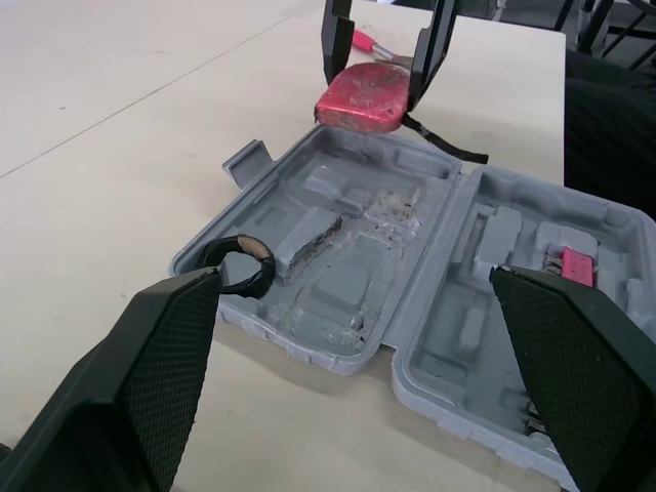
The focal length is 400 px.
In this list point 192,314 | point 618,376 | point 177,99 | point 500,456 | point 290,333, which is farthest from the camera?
point 177,99

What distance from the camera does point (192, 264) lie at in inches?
9.03

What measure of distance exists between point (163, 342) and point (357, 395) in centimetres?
14.2

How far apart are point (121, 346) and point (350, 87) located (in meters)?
0.240

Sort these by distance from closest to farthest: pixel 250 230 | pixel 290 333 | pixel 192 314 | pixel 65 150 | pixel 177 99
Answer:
1. pixel 192 314
2. pixel 290 333
3. pixel 250 230
4. pixel 65 150
5. pixel 177 99

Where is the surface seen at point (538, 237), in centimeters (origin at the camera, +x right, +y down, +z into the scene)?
(13.5, -0.6, 25.3)

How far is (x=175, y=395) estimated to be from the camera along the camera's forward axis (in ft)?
0.243

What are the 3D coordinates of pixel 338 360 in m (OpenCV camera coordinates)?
(0.007, 0.052, 0.186)

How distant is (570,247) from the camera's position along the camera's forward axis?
242 millimetres

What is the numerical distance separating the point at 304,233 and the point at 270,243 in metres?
0.022

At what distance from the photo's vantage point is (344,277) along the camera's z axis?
234mm

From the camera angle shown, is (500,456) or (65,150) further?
(65,150)

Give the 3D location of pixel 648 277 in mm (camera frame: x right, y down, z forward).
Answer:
(187, 18, 230)

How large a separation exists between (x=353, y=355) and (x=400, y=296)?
42mm

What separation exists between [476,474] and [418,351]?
5.6 cm

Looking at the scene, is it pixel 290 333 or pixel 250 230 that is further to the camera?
pixel 250 230

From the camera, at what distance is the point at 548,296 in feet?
0.255

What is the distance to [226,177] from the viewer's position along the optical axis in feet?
1.045

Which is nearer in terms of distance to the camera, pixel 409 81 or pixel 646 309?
pixel 646 309

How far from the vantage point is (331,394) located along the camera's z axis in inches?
7.62

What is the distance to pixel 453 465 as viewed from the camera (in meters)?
0.170

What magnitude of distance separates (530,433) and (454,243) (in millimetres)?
107

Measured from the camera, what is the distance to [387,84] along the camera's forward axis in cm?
26.4
